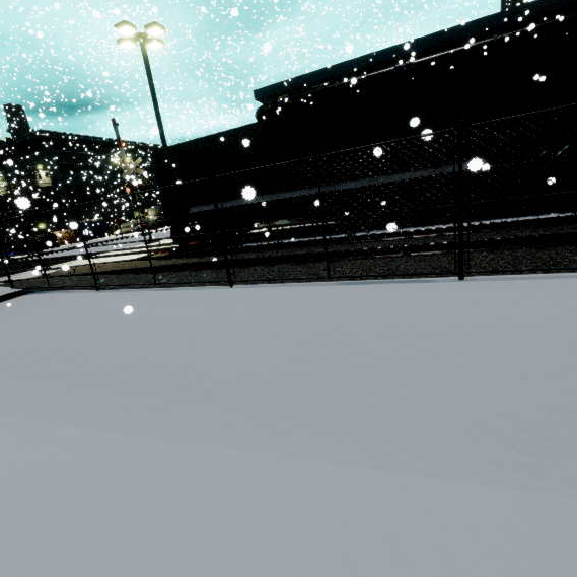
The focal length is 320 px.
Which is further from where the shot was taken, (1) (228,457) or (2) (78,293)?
(2) (78,293)

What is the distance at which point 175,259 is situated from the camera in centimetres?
1092

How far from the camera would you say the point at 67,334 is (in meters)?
5.35

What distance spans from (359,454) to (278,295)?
3376 mm

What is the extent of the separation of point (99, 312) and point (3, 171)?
58.7m

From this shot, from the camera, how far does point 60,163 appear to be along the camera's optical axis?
143ft

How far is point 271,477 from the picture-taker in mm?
1747

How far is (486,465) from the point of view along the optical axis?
88.3 inches

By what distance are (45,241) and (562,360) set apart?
48.7 meters

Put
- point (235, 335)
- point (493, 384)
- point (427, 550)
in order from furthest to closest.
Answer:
point (235, 335)
point (493, 384)
point (427, 550)

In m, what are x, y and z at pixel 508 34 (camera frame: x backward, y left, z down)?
(-20.10, -13.42, -15.50)

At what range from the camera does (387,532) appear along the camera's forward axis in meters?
1.40

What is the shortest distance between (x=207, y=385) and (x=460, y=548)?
2.77 metres

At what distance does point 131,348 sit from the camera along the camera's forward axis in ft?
15.0

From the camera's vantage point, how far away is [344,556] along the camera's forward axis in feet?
4.39

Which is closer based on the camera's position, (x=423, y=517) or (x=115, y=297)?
(x=423, y=517)

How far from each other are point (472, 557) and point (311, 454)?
1378 mm

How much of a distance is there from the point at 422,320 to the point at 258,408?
6.79 ft

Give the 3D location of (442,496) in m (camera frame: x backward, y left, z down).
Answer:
(-1.53, -0.70, 0.95)

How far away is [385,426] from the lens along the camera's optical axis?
2.69 m

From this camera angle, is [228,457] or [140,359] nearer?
[228,457]

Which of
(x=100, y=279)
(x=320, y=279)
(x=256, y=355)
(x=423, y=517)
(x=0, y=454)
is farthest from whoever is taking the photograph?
(x=100, y=279)

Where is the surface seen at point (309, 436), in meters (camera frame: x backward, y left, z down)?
(-2.71, -0.17, 1.22)
